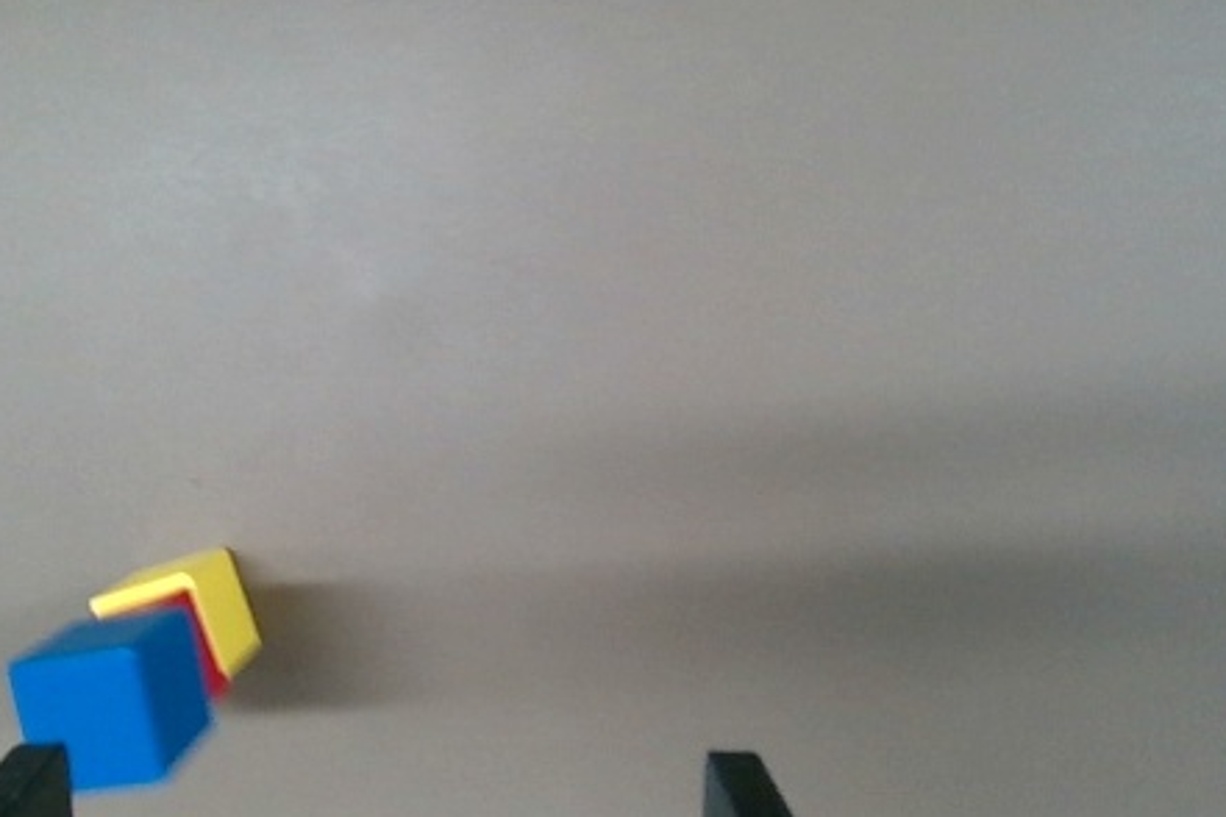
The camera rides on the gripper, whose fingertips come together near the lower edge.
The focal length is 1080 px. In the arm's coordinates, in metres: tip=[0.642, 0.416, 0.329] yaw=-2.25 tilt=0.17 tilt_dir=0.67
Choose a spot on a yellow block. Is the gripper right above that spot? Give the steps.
Yellow block: at (207, 576)
Where the gripper would land: (558, 461)
Error right in the image ≈ -0.158 m
Error up in the image ≈ -0.051 m
Image right, in the arm's axes = (cos(yaw), sin(yaw)) = (cos(-2.25), sin(-2.25)) = (-0.628, -0.778)
Image up, in the arm's axes = (-sin(yaw), cos(yaw)) = (0.778, -0.628)
Move = error right × image right + error up × image up = -0.158 × (-0.628, -0.778) + (-0.051) × (0.778, -0.628) = (0.060, 0.155) m
New position = tip + move = (0.642, 0.416) + (0.060, 0.155) = (0.702, 0.571) m
Length of the move = √(0.060² + 0.155²) = 0.166 m
Lined up (within 0.02 m)? 0.166 ≥ 0.02, so no
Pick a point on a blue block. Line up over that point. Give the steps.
Blue block: at (109, 690)
Where the gripper would land: (558, 461)
Error right in the image ≈ -0.151 m
Error up in the image ≈ -0.065 m
Image right, in the arm's axes = (cos(yaw), sin(yaw)) = (cos(-2.25), sin(-2.25)) = (-0.628, -0.778)
Image up, in the arm's axes = (-sin(yaw), cos(yaw)) = (0.778, -0.628)
Move = error right × image right + error up × image up = -0.151 × (-0.628, -0.778) + (-0.065) × (0.778, -0.628) = (0.044, 0.158) m
New position = tip + move = (0.642, 0.416) + (0.044, 0.158) = (0.686, 0.574) m
Length of the move = √(0.044² + 0.158²) = 0.164 m
Lined up before the move (within 0.02 m)? 0.164 ≥ 0.02, so no
